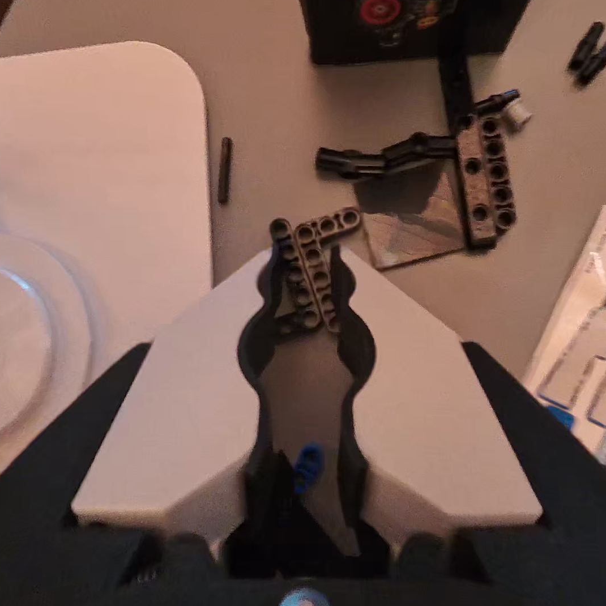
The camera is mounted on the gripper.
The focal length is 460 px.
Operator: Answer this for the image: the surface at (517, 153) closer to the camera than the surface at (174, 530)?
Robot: no
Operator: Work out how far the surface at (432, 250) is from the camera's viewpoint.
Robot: 0.154m
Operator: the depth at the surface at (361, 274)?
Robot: 0.117m
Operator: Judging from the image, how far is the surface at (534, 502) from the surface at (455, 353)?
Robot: 0.033m
